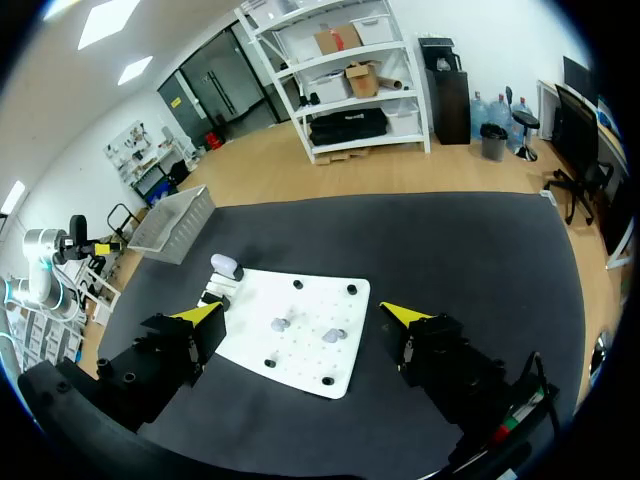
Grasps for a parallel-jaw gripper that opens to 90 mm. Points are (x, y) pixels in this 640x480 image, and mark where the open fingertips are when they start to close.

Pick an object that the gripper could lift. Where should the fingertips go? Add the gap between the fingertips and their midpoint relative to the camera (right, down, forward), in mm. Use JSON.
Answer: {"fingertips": [[223, 281], [236, 259]], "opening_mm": 47, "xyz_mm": [-138, 67, 358]}

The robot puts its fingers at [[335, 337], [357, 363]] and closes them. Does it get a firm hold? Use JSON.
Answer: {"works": false, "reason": "finger_hits_object"}

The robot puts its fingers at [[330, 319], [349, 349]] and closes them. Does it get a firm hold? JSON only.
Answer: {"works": true}

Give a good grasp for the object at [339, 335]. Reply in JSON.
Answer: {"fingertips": [[327, 327], [342, 347]]}

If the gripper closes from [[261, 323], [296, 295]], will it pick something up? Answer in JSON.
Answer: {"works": false, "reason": "misses"}

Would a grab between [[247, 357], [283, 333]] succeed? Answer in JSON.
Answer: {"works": false, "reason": "finger_hits_object"}

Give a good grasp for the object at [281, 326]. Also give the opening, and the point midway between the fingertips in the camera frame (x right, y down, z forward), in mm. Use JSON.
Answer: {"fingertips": [[278, 339], [286, 314]], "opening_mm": 37, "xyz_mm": [-34, 127, 264]}

